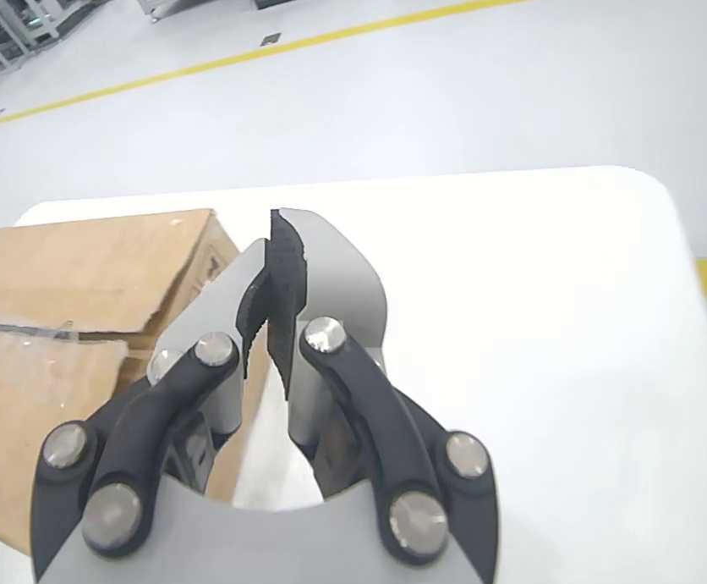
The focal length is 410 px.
Prompt: Point column 214, row 382 and the box near column 28, row 352: which of them is farther from the lens?
Response: the box near column 28, row 352

Prompt: Using depth, how far is the box near column 28, row 352 from point column 41, row 386 (cm)?
Response: ~3.8 centimeters

Prompt: Tell which is farther away: point column 518, row 10 or point column 589, row 508.
Response: point column 518, row 10

Prompt: Is it the case that point column 281, row 146 is closer to the camera than point column 41, row 386? (Y/N)
Response: N

Prompt: Give me the depth of point column 530, row 524. Give it in cm.
Response: ~30.5 centimeters

Prompt: Point column 214, row 382 to point column 281, row 146, how far (cm)?
Response: ~168.2 centimeters

Prompt: Depth of point column 94, row 102 from the viewer (cm)?
Response: ~237.5 centimeters

Prompt: How long would a straight line from point column 530, row 524 to point column 589, row 508 be (cm)?
Response: ~3.9 centimeters

